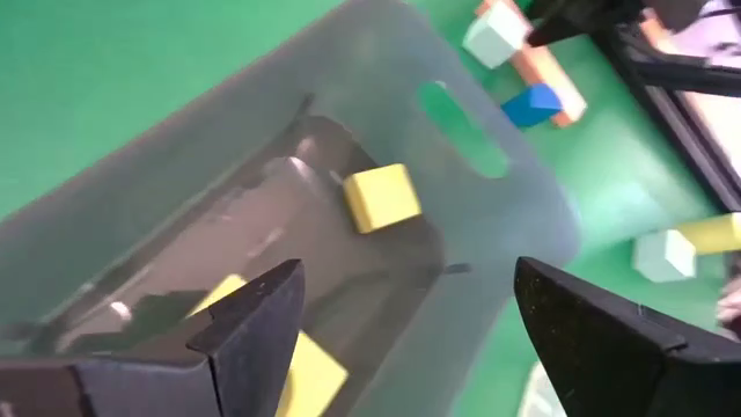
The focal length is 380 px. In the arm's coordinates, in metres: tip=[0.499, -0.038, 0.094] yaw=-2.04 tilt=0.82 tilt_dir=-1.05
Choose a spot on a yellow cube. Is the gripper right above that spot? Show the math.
Yellow cube: pixel (381, 196)
Spot straight below the gripper: (299, 300)
Gap right in the image ≈ 0.032 m
Gap up in the image ≈ 0.053 m
Image right, in the arm's axes = (cos(yaw), sin(yaw)) = (cos(-2.04), sin(-2.04)) = (-0.452, -0.892)
Image up, in the arm's axes = (-sin(yaw), cos(yaw)) = (0.892, -0.452)
Move = gap right × image right + gap up × image up = 0.032 × (-0.452, -0.892) + 0.053 × (0.892, -0.452) = (0.033, -0.053) m
Goal = tip + move = (0.499, -0.038) + (0.033, -0.053) = (0.532, -0.091) m
Distance to move = √(0.033² + (-0.053)²) = 0.062 m
Lined up (within 0.02 m)? 0.062 ≥ 0.02, so no
